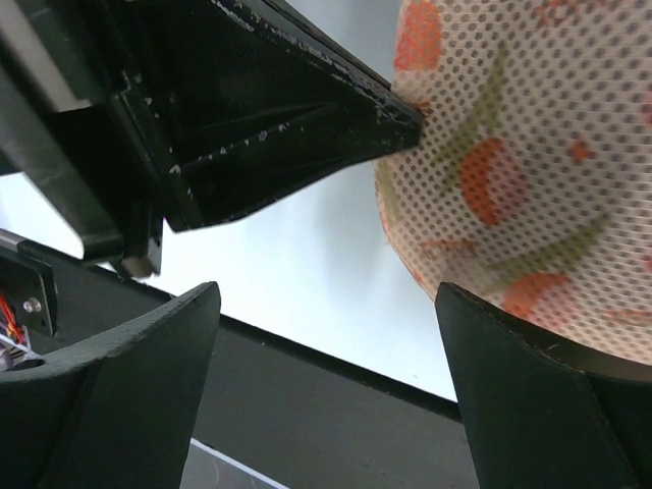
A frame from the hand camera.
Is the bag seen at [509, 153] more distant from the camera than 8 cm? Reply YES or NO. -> YES
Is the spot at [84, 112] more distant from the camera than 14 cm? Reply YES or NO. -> NO
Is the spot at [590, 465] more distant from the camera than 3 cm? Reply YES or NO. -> YES
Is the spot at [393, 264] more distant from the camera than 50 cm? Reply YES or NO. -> NO
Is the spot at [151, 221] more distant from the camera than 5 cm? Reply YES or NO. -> YES
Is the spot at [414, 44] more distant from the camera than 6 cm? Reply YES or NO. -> YES
